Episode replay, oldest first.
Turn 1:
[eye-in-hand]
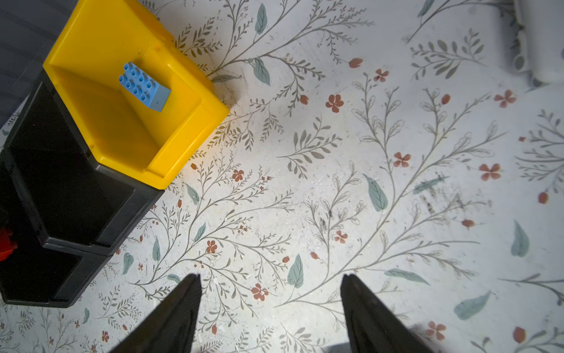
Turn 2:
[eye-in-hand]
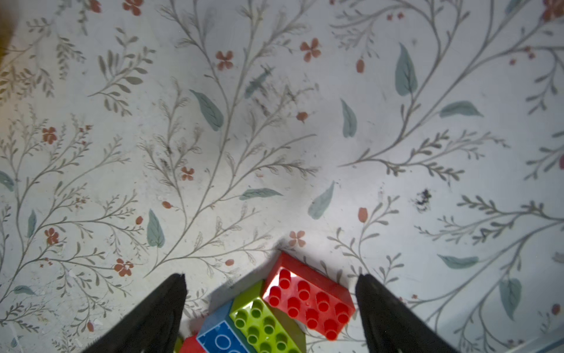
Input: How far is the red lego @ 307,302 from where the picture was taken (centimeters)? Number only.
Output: 15.1
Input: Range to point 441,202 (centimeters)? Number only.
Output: 14.7
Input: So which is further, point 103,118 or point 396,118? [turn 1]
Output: point 103,118
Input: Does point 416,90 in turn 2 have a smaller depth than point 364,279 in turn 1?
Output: Yes
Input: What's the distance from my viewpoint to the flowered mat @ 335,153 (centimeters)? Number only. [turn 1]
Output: 19.9
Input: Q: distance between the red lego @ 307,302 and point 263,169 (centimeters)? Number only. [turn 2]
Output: 10.2
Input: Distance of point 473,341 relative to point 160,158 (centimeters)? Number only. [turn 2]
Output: 29.3
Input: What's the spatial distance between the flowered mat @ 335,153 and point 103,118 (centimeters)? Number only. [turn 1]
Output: 25.8
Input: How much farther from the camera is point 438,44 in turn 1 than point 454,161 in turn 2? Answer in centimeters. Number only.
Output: 3.0
